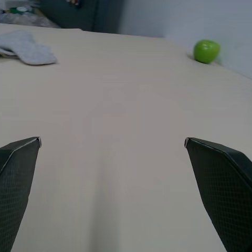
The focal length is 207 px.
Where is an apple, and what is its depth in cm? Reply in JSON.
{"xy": [206, 51], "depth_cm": 62.7}
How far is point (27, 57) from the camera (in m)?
0.38
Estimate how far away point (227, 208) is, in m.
0.07
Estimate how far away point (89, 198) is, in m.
0.17
